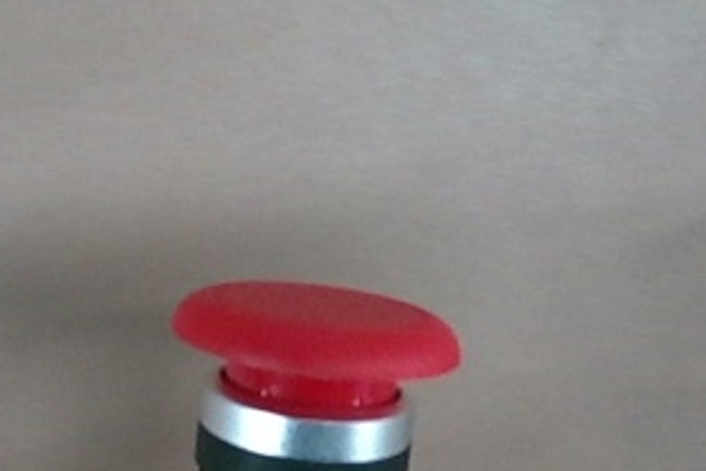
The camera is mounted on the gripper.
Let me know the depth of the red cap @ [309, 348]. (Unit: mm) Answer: Around 119 mm.
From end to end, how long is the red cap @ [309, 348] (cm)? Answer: Around 3.5 cm.
